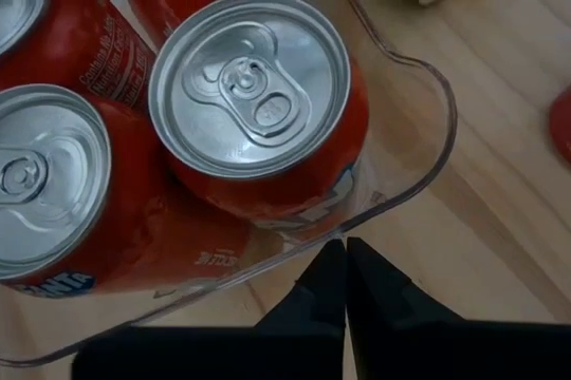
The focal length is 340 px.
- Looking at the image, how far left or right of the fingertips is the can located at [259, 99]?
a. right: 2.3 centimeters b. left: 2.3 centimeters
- b. left: 2.3 centimeters
